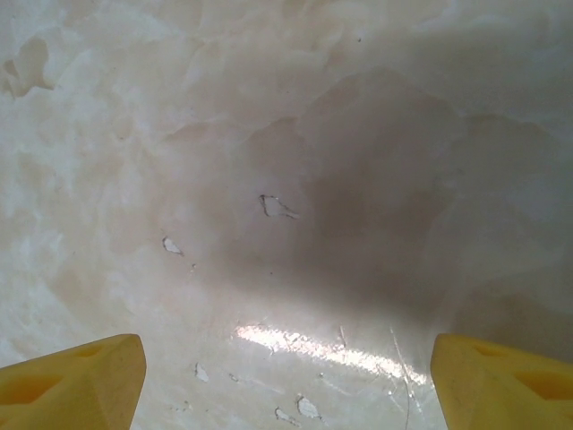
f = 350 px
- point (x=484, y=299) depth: 0.097m
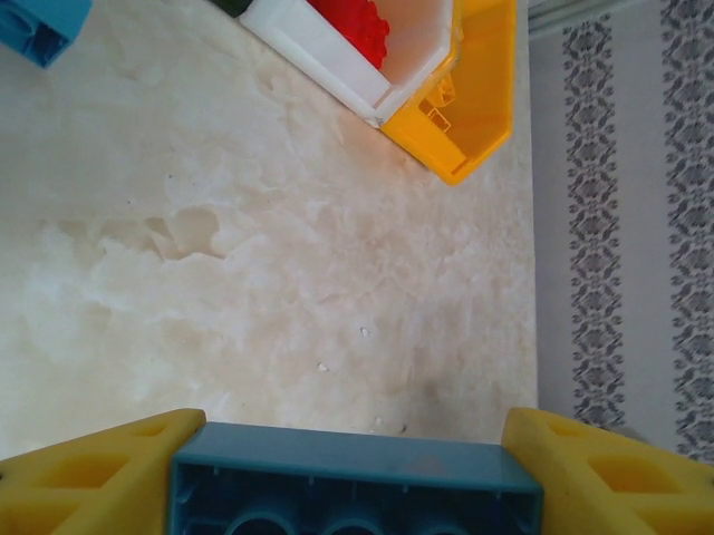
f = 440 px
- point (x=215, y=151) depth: 0.235m
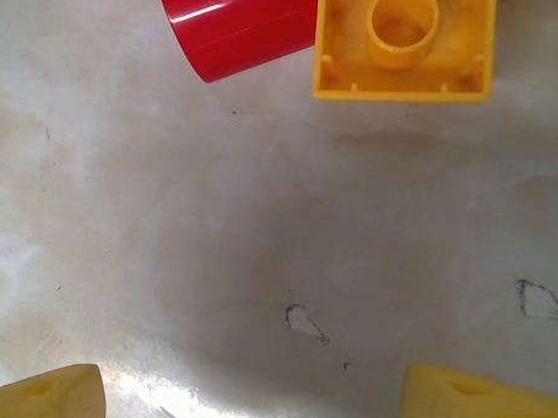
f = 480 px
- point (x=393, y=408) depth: 0.112m
